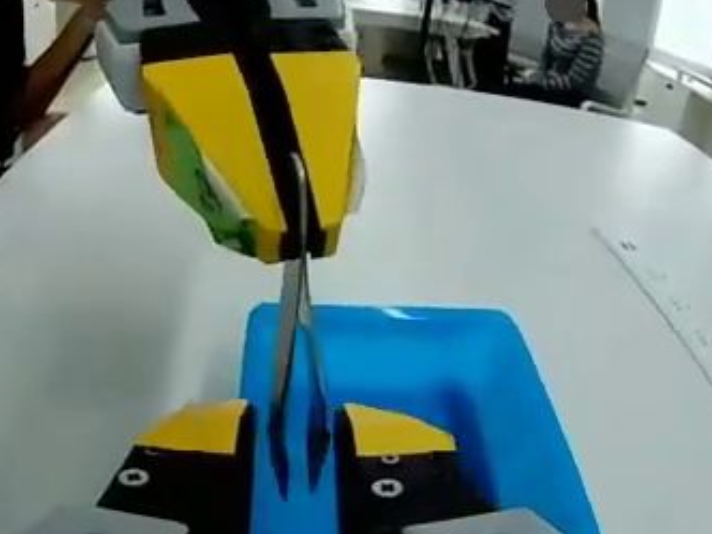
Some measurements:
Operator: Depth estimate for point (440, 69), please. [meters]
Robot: 2.230 m.
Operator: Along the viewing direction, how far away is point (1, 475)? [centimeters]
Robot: 14.0 cm.
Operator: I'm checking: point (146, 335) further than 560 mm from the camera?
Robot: No.
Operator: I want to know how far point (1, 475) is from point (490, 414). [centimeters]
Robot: 22.8 cm.
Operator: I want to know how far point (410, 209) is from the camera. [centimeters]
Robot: 38.5 cm.
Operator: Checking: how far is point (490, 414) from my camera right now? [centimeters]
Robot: 20.5 cm.
